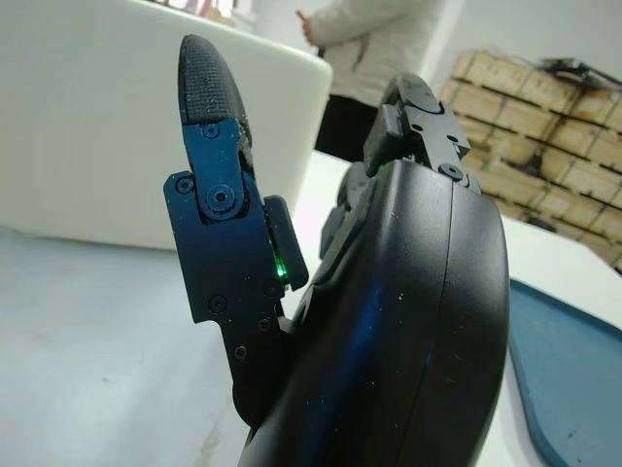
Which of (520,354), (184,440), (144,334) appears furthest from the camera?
(520,354)

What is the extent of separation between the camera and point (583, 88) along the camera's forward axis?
2.49 m

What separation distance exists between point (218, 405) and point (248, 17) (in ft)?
13.18

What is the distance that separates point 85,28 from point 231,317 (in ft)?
0.54

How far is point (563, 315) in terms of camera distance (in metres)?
0.31

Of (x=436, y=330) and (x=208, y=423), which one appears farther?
(x=208, y=423)

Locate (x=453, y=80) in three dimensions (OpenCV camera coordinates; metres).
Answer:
(1.461, -1.420, 2.788)

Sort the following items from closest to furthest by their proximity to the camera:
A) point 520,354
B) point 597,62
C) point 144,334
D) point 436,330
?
point 436,330 → point 144,334 → point 520,354 → point 597,62

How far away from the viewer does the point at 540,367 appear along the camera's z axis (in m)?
0.23

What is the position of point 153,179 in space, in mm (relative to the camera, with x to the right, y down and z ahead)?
(-95, -31, 187)

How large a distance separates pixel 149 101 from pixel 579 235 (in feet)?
12.20

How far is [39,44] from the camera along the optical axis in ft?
0.45

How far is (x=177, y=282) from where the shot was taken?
0.680 feet

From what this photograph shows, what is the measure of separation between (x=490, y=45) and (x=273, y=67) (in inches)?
140.74

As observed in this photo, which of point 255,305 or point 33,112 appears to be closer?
point 255,305

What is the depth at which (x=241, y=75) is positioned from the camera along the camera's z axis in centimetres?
16.2

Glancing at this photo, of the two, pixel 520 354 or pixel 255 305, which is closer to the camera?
pixel 255 305

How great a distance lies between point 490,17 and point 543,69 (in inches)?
27.36

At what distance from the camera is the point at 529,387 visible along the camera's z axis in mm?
212

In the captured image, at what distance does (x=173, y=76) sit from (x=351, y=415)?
0.17 metres

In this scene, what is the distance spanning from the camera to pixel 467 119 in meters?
2.83

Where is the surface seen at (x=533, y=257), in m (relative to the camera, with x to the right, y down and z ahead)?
(0.352, 0.044, 0.440)

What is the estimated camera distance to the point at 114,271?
0.20m
